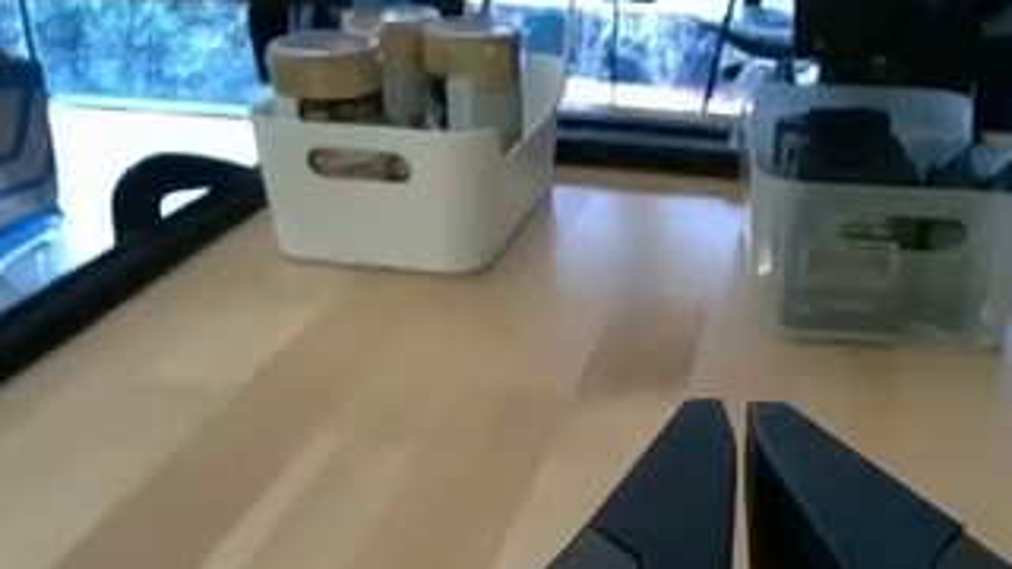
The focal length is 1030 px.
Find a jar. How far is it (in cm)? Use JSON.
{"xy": [469, 42], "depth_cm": 58.3}
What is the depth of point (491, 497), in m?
0.37
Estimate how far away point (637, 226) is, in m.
0.63
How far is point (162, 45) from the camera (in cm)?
314.1
